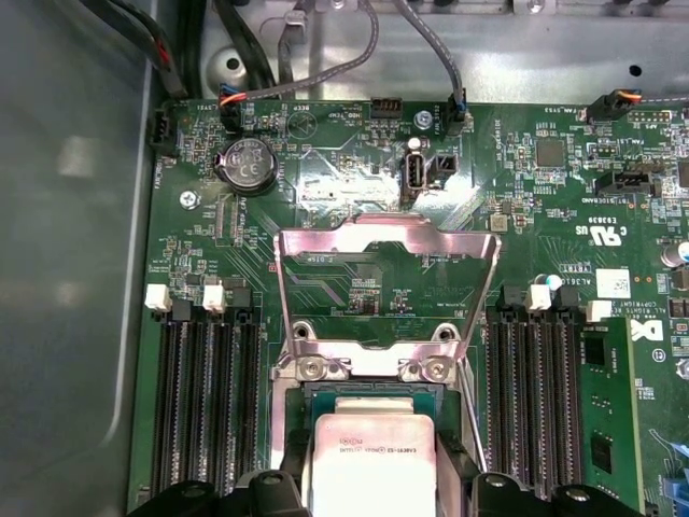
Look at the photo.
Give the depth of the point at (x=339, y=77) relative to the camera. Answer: Approx. 0.194 meters
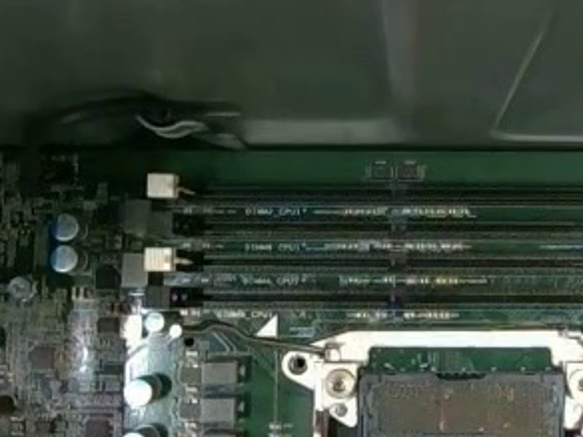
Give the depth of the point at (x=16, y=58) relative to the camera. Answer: Approx. 0.168 meters
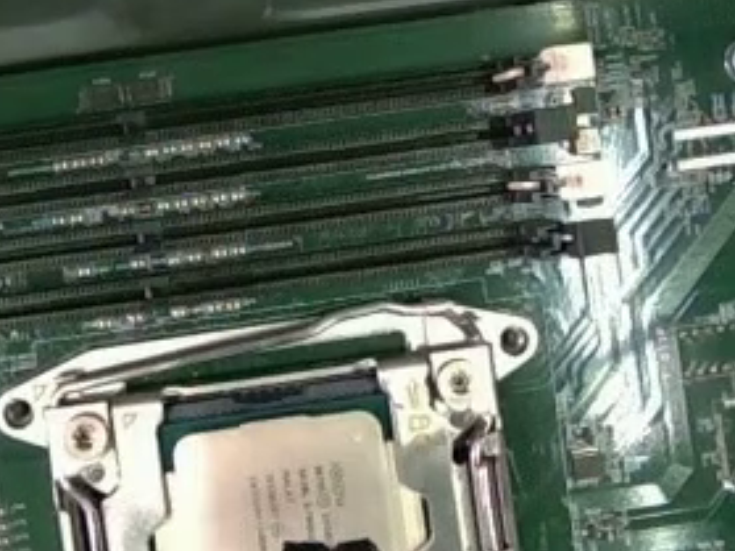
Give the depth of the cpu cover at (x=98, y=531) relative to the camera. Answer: Approx. 0.193 meters
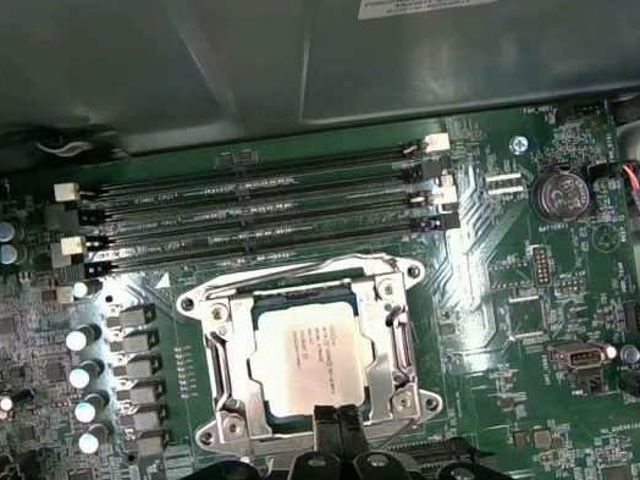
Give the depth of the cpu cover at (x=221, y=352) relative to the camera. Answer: Approx. 0.194 meters
